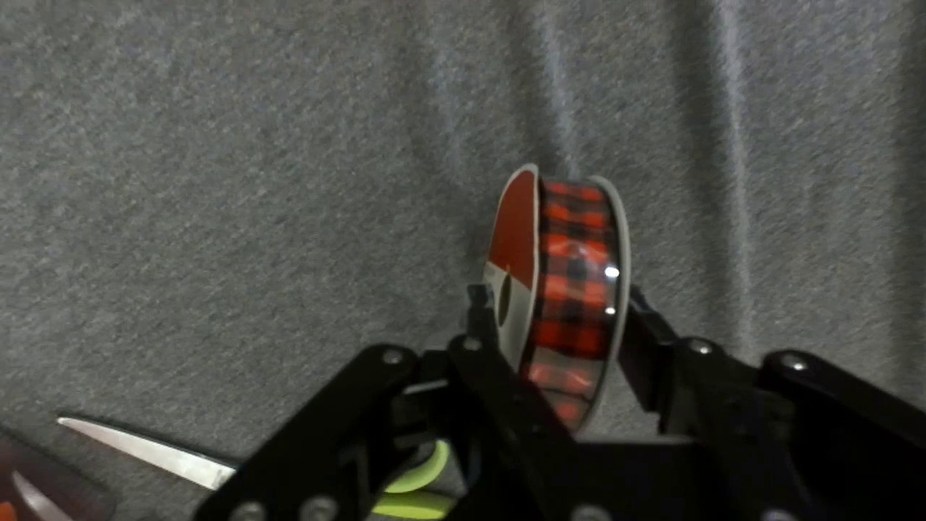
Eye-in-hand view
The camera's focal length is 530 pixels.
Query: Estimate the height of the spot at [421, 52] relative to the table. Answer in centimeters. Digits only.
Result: 0.0
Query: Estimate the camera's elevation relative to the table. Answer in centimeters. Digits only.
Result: 23.0
